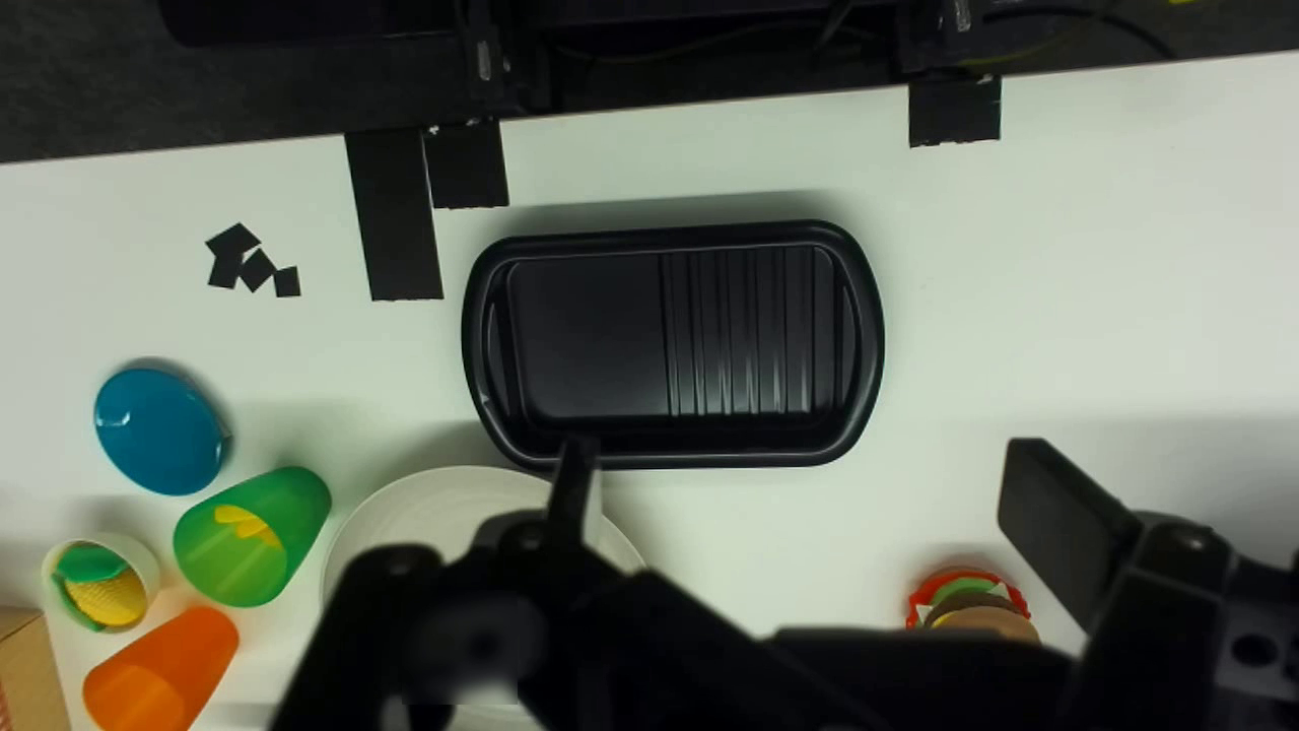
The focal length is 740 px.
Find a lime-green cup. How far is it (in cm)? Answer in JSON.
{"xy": [246, 534], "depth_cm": 47.2}
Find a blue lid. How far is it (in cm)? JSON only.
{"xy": [155, 417], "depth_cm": 53.2}
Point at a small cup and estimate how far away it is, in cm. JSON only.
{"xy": [142, 565], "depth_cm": 54.3}
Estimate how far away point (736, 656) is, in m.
0.083
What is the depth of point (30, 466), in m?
0.564
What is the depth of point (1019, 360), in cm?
46.1
